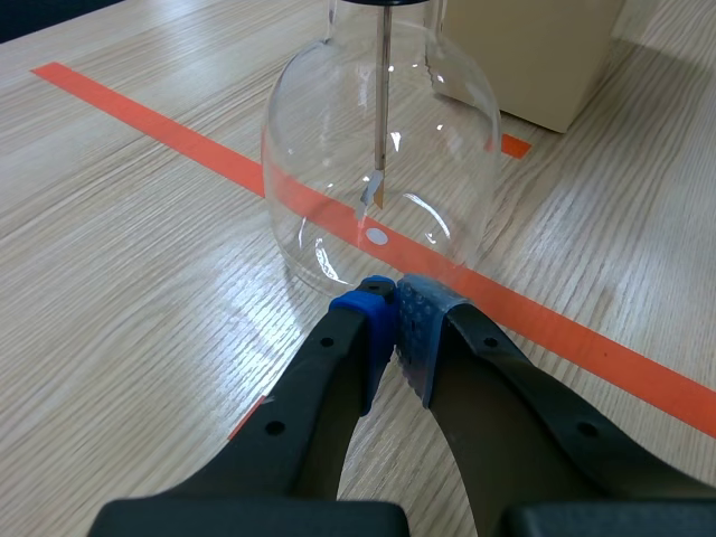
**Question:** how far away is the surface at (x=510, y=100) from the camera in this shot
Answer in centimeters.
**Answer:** 28 centimeters.

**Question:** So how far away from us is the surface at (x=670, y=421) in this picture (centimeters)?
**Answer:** 16 centimeters.

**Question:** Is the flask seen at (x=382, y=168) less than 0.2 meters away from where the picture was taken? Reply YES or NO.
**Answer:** YES.

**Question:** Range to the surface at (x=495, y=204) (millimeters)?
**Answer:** 237 millimeters.

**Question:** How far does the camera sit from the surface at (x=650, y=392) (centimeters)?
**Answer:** 17 centimeters.

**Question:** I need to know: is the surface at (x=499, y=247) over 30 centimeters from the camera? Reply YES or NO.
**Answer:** NO.

